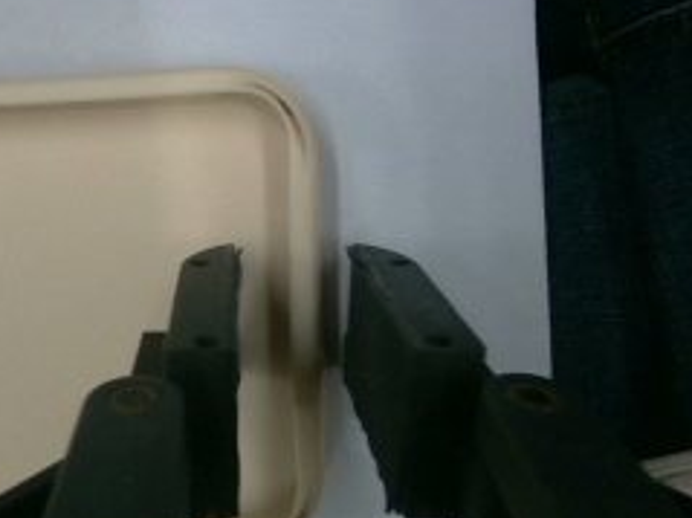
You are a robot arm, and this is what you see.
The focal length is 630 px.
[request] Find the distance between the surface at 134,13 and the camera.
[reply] 11.0 cm
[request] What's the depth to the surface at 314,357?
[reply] 10.2 cm
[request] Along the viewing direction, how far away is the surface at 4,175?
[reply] 11.0 cm
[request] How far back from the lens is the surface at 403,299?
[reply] 8.2 cm
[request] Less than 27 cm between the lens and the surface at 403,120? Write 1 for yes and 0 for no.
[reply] 1
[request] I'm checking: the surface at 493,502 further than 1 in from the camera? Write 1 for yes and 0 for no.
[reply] 1
